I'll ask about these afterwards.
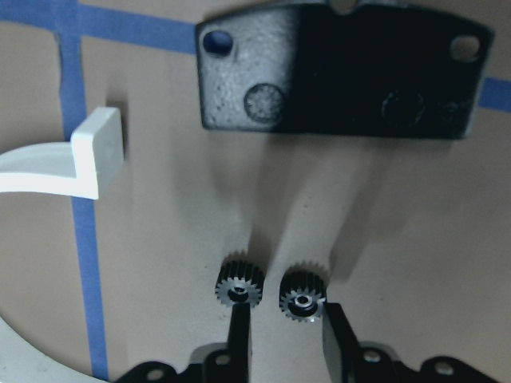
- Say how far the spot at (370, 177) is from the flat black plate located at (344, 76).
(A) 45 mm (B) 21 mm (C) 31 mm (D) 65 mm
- (A)
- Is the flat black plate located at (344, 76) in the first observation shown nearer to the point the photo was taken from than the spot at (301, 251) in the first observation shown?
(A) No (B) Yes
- (B)
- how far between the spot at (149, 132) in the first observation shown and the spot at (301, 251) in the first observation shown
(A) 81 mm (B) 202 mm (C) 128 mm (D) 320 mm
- (A)
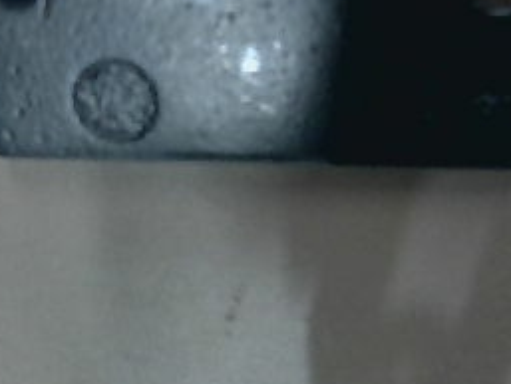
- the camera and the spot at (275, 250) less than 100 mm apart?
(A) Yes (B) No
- (B)
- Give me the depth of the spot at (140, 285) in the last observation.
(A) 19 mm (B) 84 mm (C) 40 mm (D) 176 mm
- (D)
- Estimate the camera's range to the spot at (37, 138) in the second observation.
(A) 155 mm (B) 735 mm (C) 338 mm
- (A)
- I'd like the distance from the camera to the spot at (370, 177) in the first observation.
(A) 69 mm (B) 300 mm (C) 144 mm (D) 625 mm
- (C)
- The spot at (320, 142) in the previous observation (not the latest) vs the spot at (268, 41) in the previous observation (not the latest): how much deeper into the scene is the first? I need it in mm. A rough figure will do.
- 25 mm
